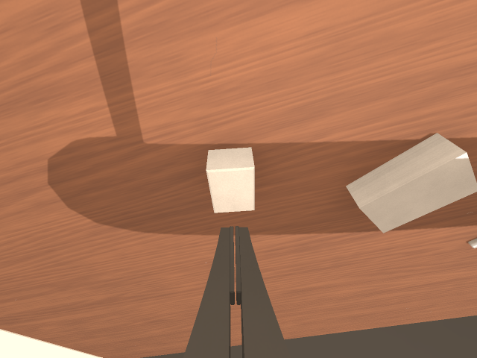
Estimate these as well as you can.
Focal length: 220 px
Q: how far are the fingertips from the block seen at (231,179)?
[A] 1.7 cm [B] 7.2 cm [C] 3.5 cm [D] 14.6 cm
C
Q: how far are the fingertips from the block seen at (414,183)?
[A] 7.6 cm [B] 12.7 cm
B
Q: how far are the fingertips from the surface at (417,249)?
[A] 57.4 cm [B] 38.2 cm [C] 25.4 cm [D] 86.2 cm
C
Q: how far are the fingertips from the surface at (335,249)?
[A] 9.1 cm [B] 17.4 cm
B
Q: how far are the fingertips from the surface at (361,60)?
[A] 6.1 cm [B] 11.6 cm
B
